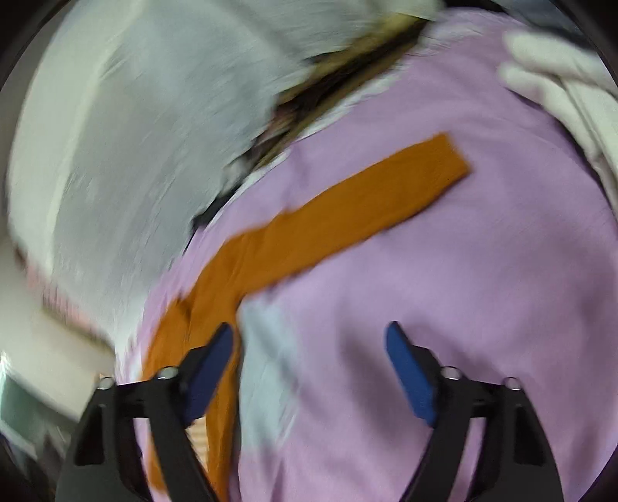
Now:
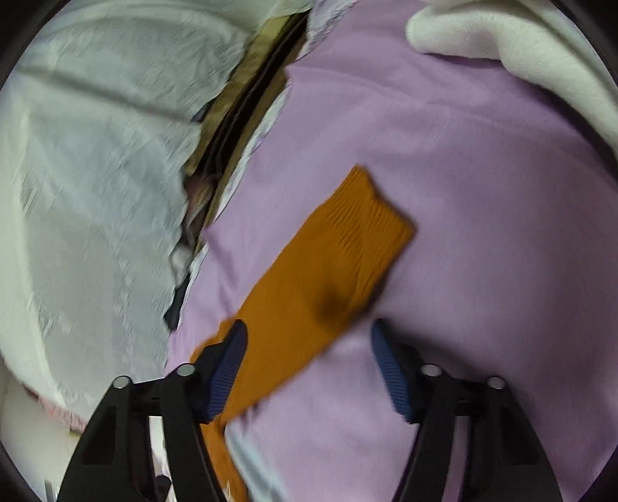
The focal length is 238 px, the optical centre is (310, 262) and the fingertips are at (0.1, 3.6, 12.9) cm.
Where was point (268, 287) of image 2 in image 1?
[343, 189]
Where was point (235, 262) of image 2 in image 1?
[313, 171]
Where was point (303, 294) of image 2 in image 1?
[376, 197]
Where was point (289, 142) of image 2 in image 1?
[394, 105]
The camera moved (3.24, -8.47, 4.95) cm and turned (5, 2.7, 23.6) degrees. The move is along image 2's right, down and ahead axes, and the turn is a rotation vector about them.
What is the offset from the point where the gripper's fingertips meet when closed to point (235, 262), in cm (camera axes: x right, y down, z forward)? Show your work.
Match in image 1: (313, 171)
Lens distortion: too large to triangulate
Depth by eye ≈ 26.6 cm
Right of the camera ≈ -8.6 cm
Down from the camera ≈ 0.0 cm
Offset = (right, down, depth) - fingertips = (-8.6, 0.0, 26.6) - (0.1, 3.6, 12.9) = (-8.7, -3.6, 13.7) cm
Would the fingertips close on that exact spot? no
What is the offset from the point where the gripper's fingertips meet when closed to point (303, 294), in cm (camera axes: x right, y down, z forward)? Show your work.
Match in image 1: (376, 197)
Lens distortion: too large to triangulate
Depth by eye ≈ 15.4 cm
Right of the camera = (x - centre x) * depth / focal length = (303 - 310) * 15.4 / 238 = -0.5 cm
Down from the camera = (y - centre y) * depth / focal length = (294 - 262) * 15.4 / 238 = 2.1 cm
Offset = (right, down, depth) - fingertips = (-0.5, 2.1, 15.4) - (0.1, 3.6, 12.9) = (-0.6, -1.5, 2.5) cm
Would the fingertips close on that exact spot? no
